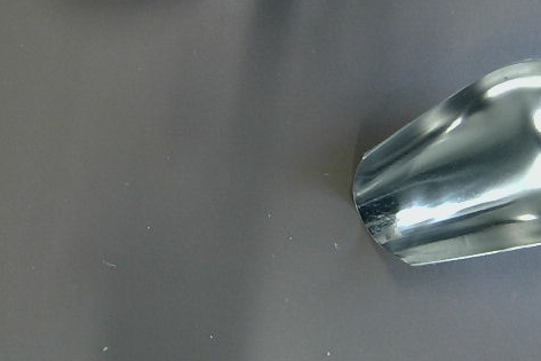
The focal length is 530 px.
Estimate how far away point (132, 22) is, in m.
0.34
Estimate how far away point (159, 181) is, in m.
0.33
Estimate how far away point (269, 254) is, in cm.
32.1
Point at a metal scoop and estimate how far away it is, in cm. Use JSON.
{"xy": [488, 162], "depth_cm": 29.1}
